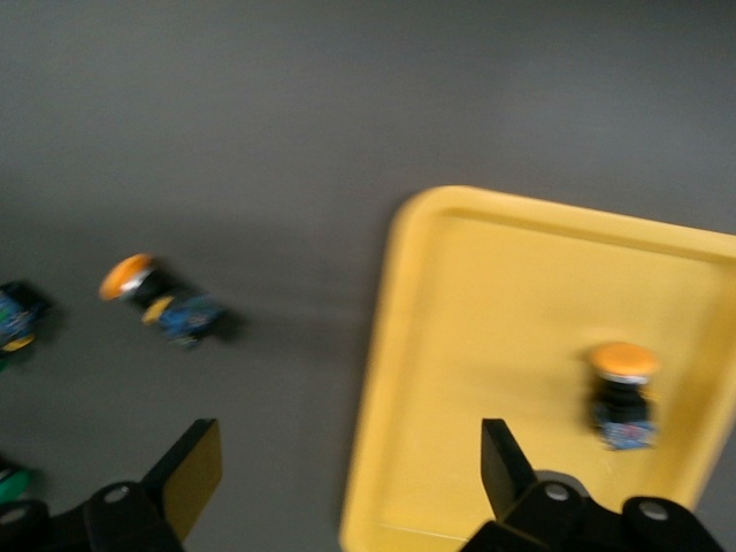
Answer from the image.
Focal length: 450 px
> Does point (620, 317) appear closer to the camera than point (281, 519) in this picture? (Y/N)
Y
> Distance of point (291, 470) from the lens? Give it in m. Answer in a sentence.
The distance from the camera to point (291, 470) is 0.397 m.
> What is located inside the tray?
A small object with a round orange top and a black midsection is inside the tray.
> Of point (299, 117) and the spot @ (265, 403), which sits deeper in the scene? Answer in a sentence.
For point (299, 117) versus the spot @ (265, 403), the deeper object is the spot @ (265, 403).
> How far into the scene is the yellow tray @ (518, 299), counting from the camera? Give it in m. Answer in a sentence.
The picture puts the yellow tray @ (518, 299) at a depth of 0.339 m.
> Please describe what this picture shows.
The picture shows a slightly blurred view of black gripper fingers above a grey surface, with a yellow tray holding a small orange-topped object and several other small objects lying to the left.
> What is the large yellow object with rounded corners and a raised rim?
It is a shallow tray.
